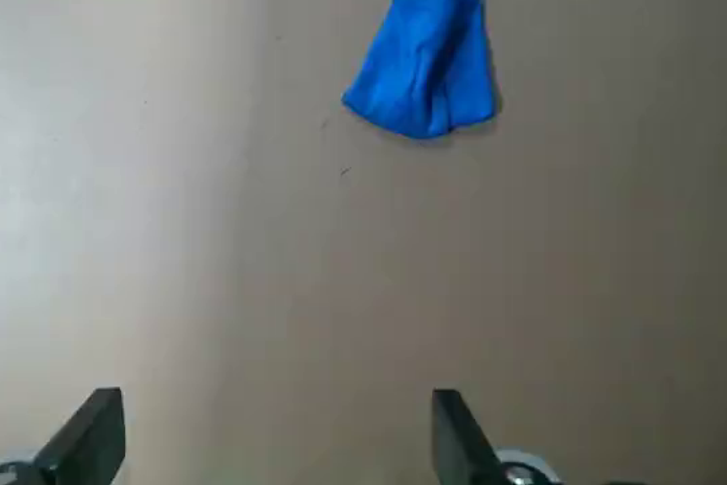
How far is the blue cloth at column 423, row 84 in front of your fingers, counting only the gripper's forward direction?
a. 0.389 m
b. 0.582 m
a
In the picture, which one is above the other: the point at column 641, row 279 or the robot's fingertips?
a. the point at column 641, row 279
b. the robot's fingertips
a
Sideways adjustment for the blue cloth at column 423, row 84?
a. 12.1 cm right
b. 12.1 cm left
a
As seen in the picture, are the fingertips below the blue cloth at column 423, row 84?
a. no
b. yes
b
